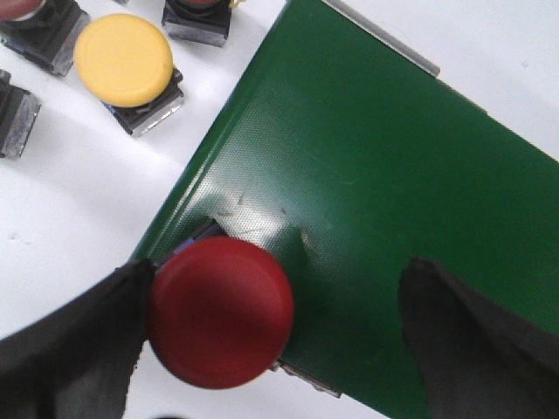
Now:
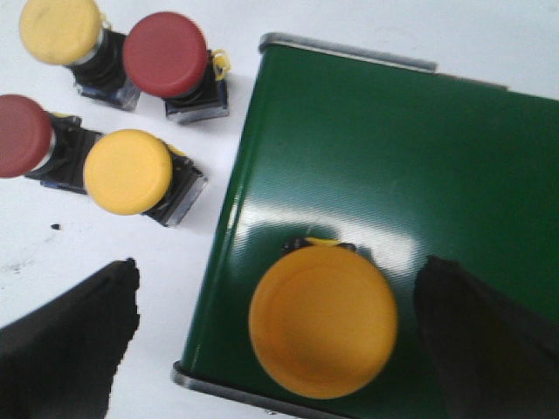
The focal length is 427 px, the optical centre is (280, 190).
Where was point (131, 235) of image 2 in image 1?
[84, 130]
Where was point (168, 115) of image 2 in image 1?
[164, 22]
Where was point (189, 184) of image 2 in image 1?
[170, 100]
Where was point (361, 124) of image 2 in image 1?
[360, 99]
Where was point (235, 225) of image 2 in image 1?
[216, 152]
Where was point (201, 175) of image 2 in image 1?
[182, 95]
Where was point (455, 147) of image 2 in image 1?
[430, 149]
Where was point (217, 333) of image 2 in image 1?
[168, 247]
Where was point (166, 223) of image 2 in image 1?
[132, 131]
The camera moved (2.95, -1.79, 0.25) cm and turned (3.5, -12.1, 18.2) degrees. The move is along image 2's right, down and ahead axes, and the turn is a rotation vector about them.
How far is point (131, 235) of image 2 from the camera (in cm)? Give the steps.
Match in image 1: (84, 130)
Lens distortion: small
With the camera's turn undone = (84, 130) rotated by (-3.5, 12.1, -18.2) degrees = (180, 205)
Shift in x = 180 - 131 = 49 px
Pixels from centre = 180 - 280 = -100 px
Depth = (focal length · move right - pixels from centre · move ahead) / shift = (427 · 2.95 - (-100) · 0.25) / 49 = (1259.65 - (-25)) / 49 = 1284.65 / 49 = 26.2 cm
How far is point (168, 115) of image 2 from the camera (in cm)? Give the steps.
Match in image 1: (164, 22)
Lens distortion: small
With the camera's turn undone = (164, 22) rotated by (-3.5, 12.1, -18.2) degrees = (218, 86)
Shift in x = 218 - 168 = 50 px
Pixels from centre = 218 - 280 = -62 px
Depth = (focal length · move right - pixels from centre · move ahead) / shift = (427 · 2.95 - (-62) · 0.25) / 50 = (1259.65 - (-15.5)) / 50 = 1275.15 / 50 = 25.5 cm
